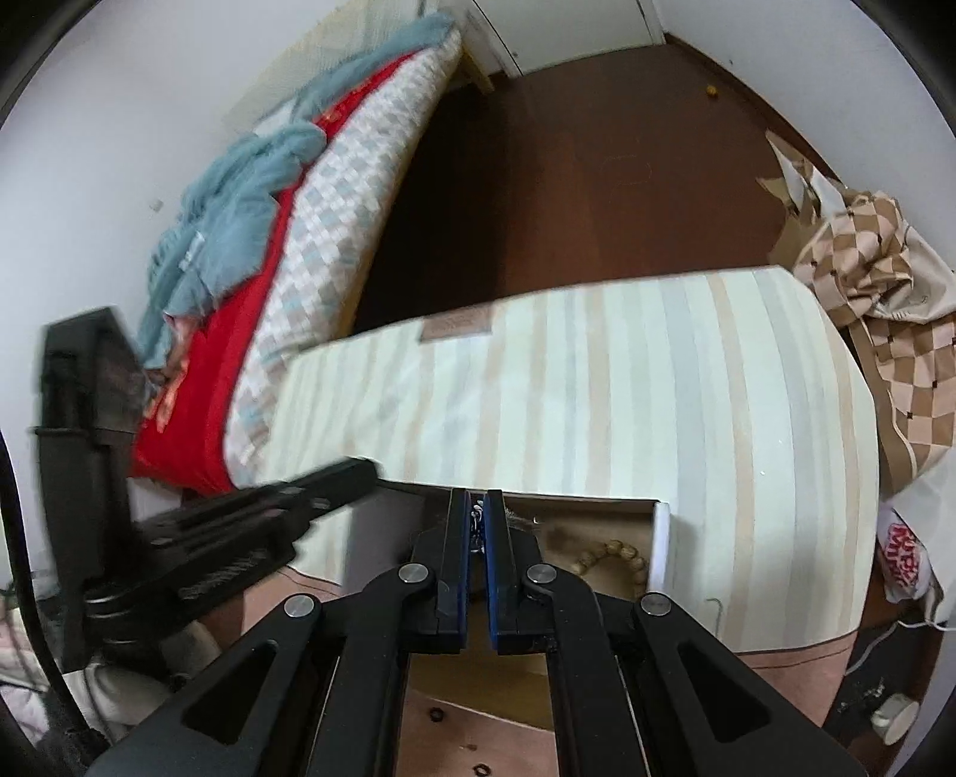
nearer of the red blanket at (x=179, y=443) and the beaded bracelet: The beaded bracelet.
